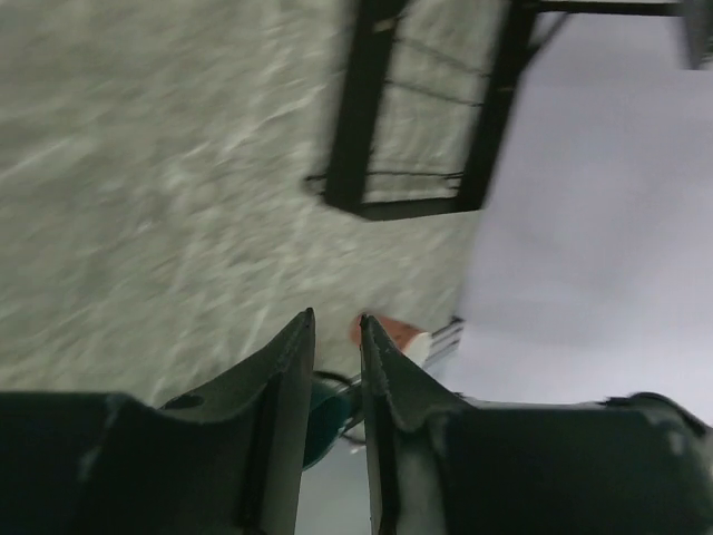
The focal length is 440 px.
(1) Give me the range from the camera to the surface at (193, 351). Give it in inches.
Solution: about 15.2in
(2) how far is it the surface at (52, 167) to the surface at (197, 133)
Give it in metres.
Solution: about 0.096m
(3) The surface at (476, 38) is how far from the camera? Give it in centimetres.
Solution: about 53.9cm
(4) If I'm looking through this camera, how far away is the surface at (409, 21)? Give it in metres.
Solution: about 0.440m
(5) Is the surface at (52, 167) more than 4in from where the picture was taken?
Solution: yes
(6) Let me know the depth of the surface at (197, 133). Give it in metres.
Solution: about 0.313m
